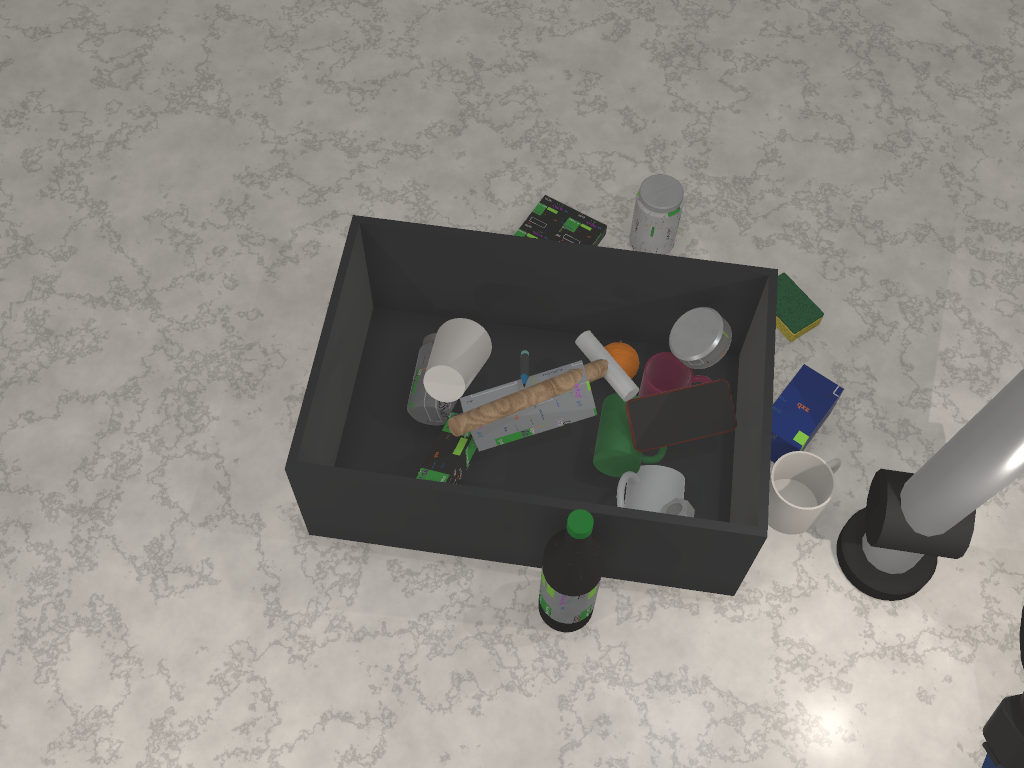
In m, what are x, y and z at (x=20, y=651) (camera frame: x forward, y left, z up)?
(1.531, 0.657, -0.358)

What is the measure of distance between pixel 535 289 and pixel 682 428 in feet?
1.01

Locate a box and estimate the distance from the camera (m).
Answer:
(535, 414), 1.560 m

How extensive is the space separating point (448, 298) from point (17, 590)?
2.414 ft

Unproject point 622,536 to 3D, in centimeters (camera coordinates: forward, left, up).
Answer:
(145.6, -14.0, -19.4)

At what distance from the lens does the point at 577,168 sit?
194.9cm

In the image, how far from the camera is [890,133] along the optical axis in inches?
78.64

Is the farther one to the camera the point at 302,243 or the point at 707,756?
the point at 302,243

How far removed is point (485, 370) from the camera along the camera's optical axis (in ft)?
5.74

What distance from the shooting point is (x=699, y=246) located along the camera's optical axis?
1873mm

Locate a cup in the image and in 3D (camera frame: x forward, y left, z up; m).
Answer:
(456, 358), at (1.547, 0.075, 0.034)

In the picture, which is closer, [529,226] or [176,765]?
[176,765]

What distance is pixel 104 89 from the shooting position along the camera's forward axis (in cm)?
202.0

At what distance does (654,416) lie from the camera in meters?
1.57

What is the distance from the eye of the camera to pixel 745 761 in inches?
58.07

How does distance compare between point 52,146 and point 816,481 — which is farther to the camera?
point 52,146

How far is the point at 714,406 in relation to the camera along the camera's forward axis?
62.40 inches

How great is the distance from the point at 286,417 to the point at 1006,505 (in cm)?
106.0

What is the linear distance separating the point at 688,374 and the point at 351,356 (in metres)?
0.49
